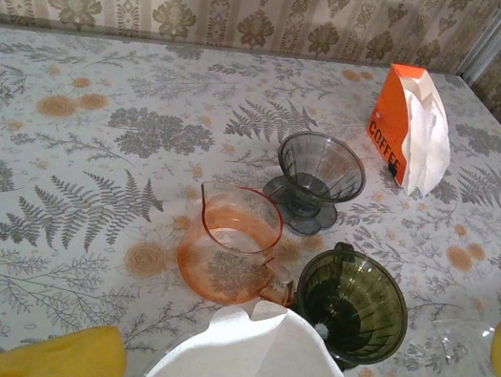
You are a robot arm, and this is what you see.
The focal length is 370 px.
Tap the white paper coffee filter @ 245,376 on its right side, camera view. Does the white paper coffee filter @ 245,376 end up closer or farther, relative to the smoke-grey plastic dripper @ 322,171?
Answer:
Farther
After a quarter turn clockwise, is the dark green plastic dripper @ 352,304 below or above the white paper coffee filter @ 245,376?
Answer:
Below
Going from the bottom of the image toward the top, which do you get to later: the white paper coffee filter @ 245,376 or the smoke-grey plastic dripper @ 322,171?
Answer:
The smoke-grey plastic dripper
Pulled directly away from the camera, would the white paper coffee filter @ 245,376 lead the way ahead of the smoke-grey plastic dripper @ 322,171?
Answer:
No
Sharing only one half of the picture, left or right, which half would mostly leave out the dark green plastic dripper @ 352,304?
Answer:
Left
